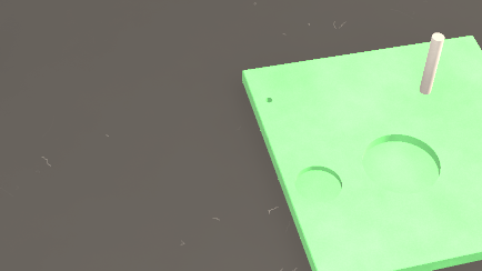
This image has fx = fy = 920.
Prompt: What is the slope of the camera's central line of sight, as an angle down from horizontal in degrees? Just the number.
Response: 47

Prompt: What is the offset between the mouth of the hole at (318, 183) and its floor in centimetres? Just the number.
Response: 0.4

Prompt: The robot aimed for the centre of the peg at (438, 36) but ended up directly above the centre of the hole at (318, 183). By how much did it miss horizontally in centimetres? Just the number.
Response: 10.4

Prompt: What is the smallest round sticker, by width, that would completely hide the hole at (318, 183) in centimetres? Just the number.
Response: 2.7

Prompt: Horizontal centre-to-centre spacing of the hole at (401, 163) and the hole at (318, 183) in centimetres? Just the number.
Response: 5.2

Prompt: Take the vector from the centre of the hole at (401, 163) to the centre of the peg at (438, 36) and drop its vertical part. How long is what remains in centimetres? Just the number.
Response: 6.4

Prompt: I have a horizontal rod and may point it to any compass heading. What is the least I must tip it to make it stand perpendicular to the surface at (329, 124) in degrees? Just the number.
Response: 90

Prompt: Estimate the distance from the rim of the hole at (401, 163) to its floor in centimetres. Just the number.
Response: 0.6

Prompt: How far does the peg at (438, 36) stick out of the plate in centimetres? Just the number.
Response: 4.3

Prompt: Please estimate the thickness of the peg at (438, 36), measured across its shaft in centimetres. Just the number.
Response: 0.7

